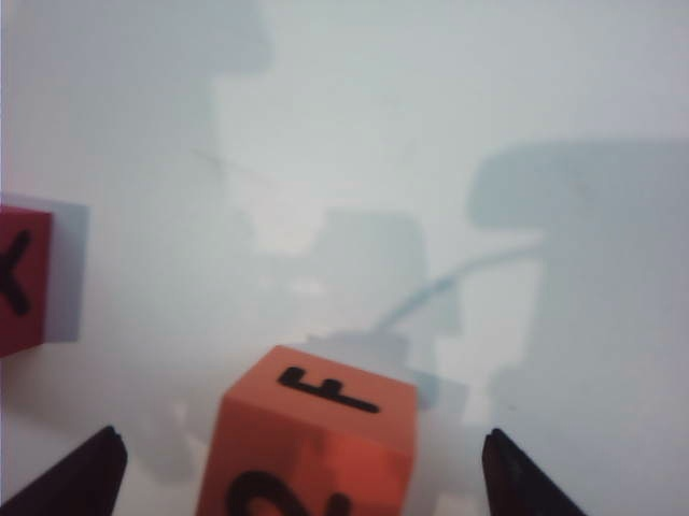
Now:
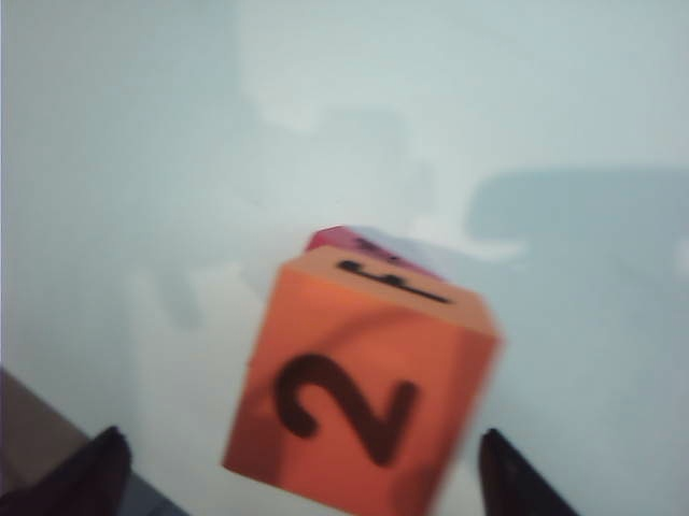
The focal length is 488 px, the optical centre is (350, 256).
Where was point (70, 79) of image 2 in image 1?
out of view
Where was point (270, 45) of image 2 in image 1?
out of view
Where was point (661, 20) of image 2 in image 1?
out of view
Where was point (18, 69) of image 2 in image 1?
out of view
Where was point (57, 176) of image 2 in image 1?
out of view
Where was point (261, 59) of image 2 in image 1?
out of view
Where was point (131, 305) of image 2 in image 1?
out of view
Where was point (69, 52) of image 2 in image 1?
out of view
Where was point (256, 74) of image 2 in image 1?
out of view
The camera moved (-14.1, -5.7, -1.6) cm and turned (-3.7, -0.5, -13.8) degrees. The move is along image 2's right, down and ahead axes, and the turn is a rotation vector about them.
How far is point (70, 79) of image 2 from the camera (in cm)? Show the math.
Same point in image 1: out of view, so can't triangulate
Estimated depth ≈ 21.4 cm
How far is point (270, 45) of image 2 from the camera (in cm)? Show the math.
Same point in image 1: out of view, so can't triangulate
Estimated depth ≈ 19.7 cm
